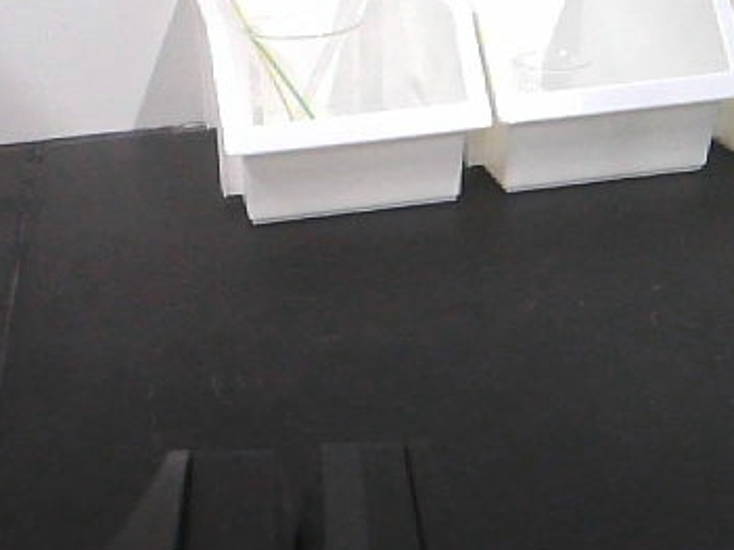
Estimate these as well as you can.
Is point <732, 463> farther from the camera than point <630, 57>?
No.

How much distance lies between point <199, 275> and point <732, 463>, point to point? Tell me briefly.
28.6 centimeters

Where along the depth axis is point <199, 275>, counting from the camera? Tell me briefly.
It's about 55.7 centimeters away.

